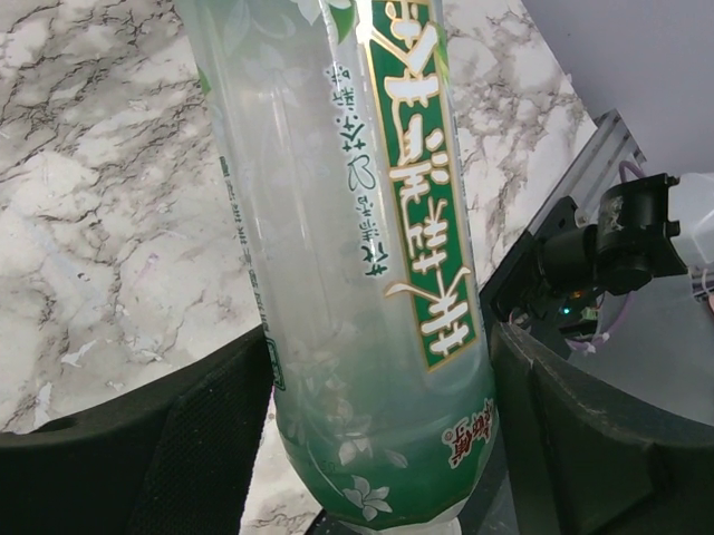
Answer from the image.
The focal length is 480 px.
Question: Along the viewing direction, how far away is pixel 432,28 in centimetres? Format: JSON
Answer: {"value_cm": 11.0}

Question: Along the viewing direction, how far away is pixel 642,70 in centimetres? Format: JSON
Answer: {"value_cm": 60.2}

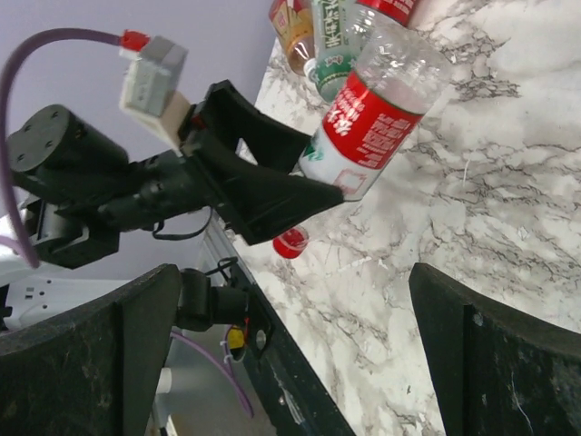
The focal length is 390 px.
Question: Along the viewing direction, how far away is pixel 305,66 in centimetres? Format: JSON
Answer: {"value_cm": 54.9}

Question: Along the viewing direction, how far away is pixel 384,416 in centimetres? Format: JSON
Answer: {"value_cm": 39.2}

